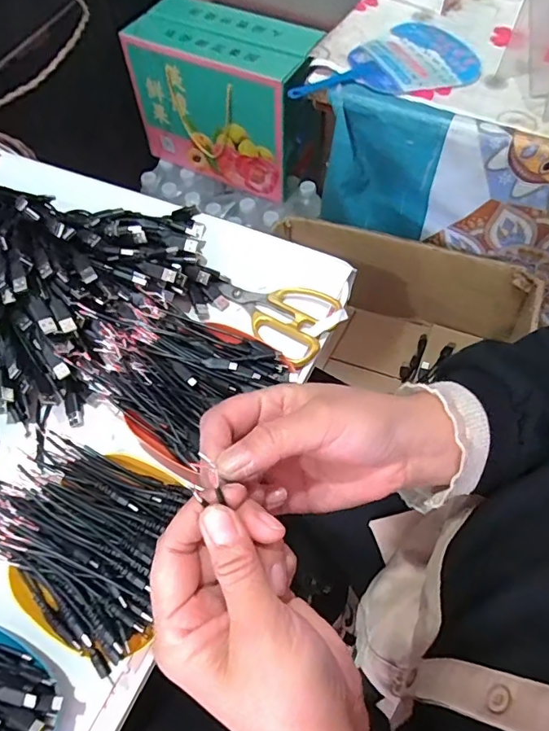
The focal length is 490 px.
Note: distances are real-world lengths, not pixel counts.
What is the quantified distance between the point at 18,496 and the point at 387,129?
24.17 inches

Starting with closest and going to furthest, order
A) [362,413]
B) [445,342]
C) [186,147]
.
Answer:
1. [362,413]
2. [445,342]
3. [186,147]

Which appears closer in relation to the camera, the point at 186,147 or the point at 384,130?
the point at 384,130

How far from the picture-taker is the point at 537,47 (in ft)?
2.283

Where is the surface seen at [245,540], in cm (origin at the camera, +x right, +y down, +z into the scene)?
(-1.3, 7.9, 21.4)

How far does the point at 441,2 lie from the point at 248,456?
775 mm

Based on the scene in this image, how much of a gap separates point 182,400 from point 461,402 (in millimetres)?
219

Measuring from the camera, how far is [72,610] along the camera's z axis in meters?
0.327

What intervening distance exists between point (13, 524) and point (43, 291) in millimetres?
205

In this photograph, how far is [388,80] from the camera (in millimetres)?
665

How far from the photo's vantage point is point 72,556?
34.0 cm

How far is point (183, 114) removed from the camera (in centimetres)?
94.0

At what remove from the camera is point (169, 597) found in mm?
207

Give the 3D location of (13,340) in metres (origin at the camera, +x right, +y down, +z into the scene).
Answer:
(-0.247, -0.023, 0.461)

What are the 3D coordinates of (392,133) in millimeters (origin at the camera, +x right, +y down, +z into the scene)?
(154, -304, 671)

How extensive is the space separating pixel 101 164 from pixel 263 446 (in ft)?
2.901

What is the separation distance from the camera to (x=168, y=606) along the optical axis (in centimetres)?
20.5

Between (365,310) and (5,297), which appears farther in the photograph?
(365,310)

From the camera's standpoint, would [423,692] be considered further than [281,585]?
Yes

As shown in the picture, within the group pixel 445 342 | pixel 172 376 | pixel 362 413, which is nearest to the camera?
pixel 362 413

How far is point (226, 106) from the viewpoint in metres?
0.882

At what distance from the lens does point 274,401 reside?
0.914 ft

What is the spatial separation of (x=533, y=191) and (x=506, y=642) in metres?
0.588
